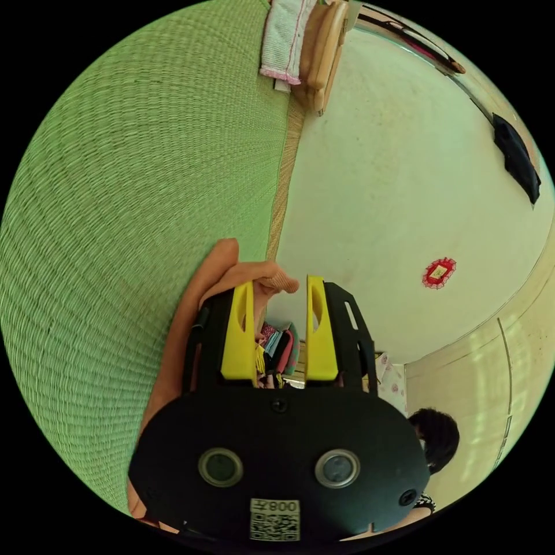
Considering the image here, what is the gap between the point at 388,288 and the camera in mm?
1141

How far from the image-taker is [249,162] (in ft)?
0.713

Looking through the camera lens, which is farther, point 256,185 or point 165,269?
point 256,185

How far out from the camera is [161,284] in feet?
0.388

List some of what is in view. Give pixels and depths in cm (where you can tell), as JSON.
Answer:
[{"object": "green woven mat", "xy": [133, 191]}, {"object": "small red ornament", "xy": [438, 273]}, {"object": "pale wall", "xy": [393, 191], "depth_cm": 64.0}]

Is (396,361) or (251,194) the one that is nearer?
(251,194)

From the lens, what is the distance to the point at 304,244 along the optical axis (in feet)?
3.311

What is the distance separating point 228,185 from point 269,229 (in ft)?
1.375

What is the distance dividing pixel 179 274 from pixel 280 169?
458 mm

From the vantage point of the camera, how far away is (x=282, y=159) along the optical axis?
42.3 cm

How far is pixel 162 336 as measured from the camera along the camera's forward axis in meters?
0.132

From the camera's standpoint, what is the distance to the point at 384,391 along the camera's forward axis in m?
1.664

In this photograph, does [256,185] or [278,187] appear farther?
[278,187]

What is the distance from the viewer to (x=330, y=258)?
1050mm

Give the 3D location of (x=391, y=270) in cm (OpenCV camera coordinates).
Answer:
(80.6, -8.8, 101.2)

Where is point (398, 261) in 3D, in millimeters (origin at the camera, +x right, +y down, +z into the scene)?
(823, -148, 942)

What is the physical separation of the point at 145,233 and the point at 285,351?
64.90 inches

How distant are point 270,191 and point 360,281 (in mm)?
1019
